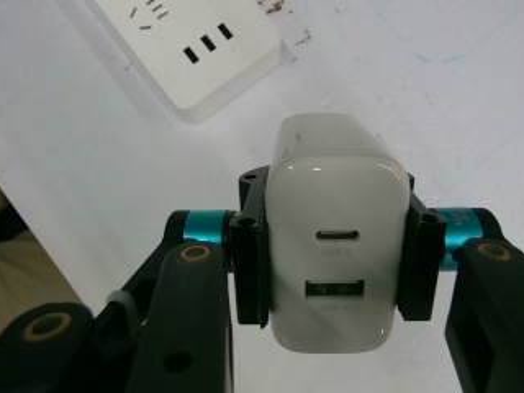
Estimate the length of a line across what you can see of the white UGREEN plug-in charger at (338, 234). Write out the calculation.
Actual span ≈ 3.2 cm
Opposite edges: (269, 234), (403, 234)
Span in pixels = 403 - 269 = 134 px
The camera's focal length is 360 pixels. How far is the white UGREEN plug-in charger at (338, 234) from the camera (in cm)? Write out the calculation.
Depth = focal length * actual span / span in pixels = 360 * 3.2 / 134 = 8.6 cm
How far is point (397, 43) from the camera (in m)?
0.27
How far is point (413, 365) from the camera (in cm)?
24.5
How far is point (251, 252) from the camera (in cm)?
8.2
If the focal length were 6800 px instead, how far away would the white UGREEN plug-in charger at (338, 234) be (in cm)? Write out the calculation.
Depth = focal length * actual span / span in pixels = 6800 * 3.2 / 134 = 162.4 cm
